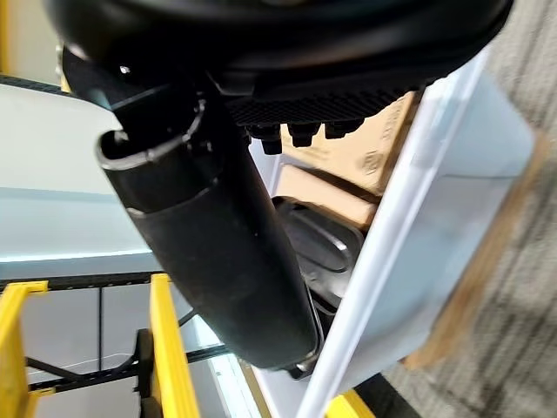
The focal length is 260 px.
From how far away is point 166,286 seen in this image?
3.052 feet

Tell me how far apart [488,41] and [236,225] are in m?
0.065

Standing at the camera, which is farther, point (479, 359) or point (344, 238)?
point (479, 359)

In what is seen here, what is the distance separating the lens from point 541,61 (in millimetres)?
497

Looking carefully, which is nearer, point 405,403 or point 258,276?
point 258,276

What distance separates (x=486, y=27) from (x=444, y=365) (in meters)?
0.788

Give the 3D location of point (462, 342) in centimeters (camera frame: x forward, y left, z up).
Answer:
(59.5, -41.8, -28.4)

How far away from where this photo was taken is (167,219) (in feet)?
0.198

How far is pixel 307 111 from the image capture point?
0.232 ft

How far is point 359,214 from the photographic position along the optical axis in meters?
0.401

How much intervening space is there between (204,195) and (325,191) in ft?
1.338

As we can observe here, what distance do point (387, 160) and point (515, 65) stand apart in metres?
0.469

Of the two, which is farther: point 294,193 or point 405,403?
point 405,403

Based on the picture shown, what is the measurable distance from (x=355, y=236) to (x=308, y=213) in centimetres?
10.3

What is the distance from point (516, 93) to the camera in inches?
20.87

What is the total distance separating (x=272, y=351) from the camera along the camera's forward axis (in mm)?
89

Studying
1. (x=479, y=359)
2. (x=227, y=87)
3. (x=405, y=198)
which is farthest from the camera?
(x=479, y=359)

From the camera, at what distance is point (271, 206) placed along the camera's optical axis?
0.075m

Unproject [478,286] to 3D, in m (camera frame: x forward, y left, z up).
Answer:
(0.499, -0.380, -0.132)

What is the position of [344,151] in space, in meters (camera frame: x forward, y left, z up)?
(0.392, -0.099, 0.098)

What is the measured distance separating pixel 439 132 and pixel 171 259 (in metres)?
0.197

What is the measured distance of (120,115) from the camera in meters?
0.055

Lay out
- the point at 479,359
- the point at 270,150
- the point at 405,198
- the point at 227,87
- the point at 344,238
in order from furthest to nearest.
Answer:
1. the point at 479,359
2. the point at 344,238
3. the point at 405,198
4. the point at 270,150
5. the point at 227,87
